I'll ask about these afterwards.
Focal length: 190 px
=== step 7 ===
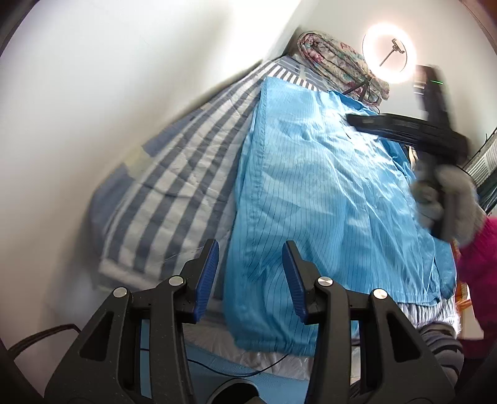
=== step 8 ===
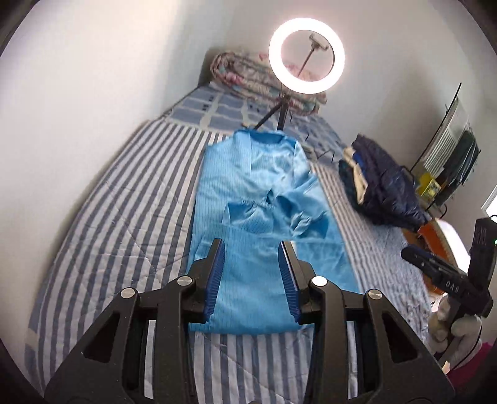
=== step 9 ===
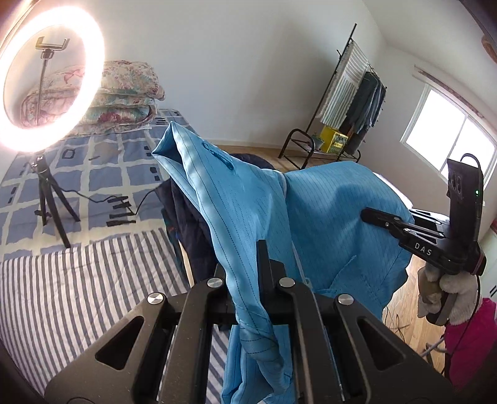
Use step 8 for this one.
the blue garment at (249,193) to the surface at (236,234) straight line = 11.4 cm.
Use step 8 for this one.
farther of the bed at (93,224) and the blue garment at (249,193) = The blue garment.
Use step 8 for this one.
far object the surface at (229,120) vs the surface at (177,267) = The surface at (229,120).
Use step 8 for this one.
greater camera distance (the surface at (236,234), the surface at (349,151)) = The surface at (349,151).
